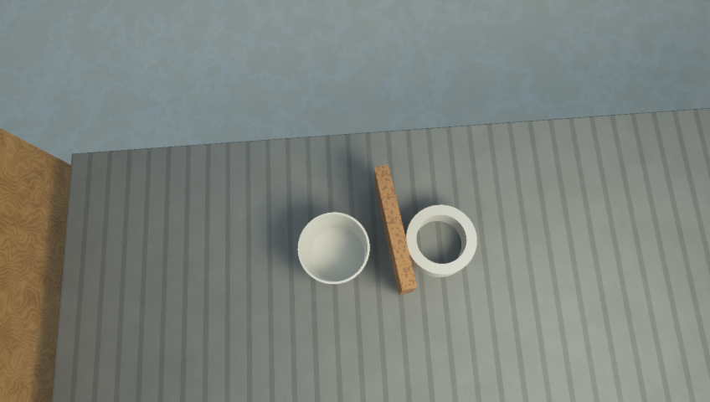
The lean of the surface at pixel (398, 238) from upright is 90 deg.
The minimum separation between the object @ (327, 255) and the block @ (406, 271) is 3.0 centimetres.
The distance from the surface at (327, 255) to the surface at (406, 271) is 16.0 centimetres.
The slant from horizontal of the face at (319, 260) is 0 deg.
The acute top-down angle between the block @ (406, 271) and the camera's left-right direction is 78 deg.
